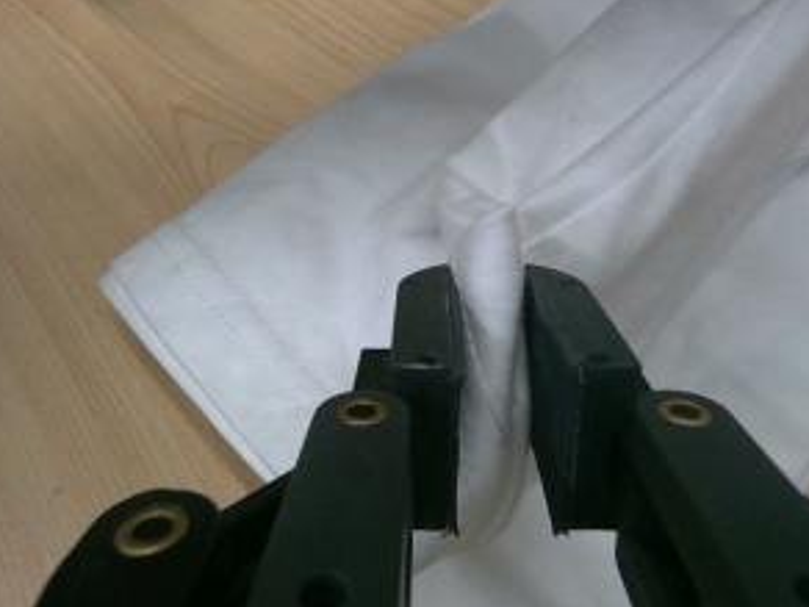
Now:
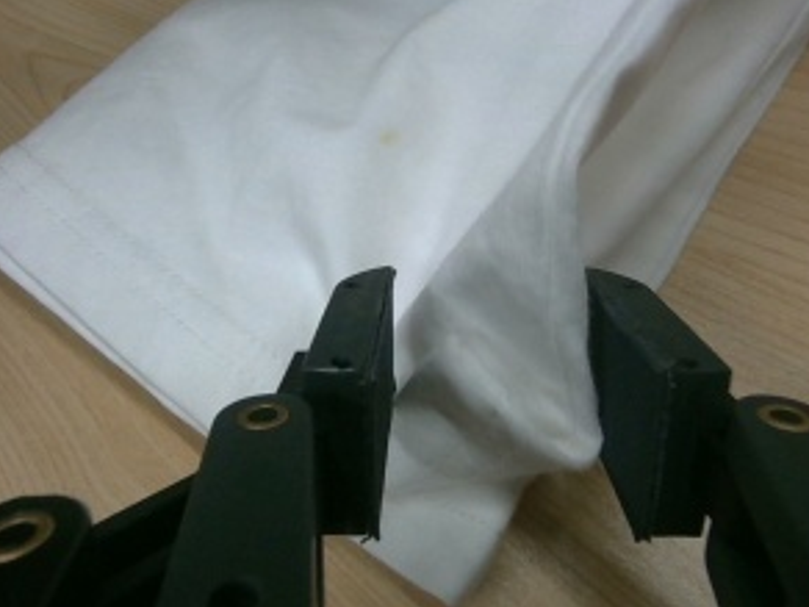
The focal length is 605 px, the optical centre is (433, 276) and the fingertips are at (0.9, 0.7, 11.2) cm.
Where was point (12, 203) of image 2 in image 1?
[167, 282]
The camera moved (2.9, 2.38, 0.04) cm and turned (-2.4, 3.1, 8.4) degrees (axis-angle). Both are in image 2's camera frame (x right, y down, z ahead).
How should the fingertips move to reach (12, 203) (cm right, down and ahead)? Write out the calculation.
Same point in image 1: (167, 282)
Lens distortion: small
With the camera's turn undone = (167, 282) rotated by (2.4, -3.1, -8.4) degrees = (129, 299)
Disparity in x = 129 - 12 = 117 px
Pixels from centre = 129 - 433 = -304 px
Depth = (focal length · move right - pixels from centre · move ahead) / disparity = (605 · 2.9 - (-304) · 0.04) / 117 = (1754.5 - (-12.16)) / 117 = 1766.66 / 117 = 15.1 cm
Right of the camera ≈ -10.7 cm
Down from the camera ≈ -1.8 cm
Offset = (right, down, depth) - fingertips = (-10.7, -1.8, 15.1) - (0.9, 0.7, 11.2) = (-11.6, -2.5, 3.9) cm
Would closing now pinch that exact spot? no
